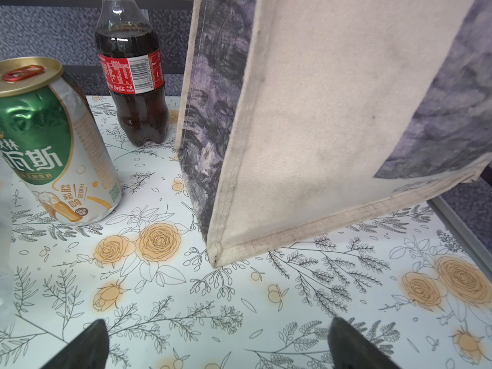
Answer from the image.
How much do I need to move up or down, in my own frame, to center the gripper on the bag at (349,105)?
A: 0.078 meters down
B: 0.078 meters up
B
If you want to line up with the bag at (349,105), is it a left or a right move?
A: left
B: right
B
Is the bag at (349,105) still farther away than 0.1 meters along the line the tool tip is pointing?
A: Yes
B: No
B
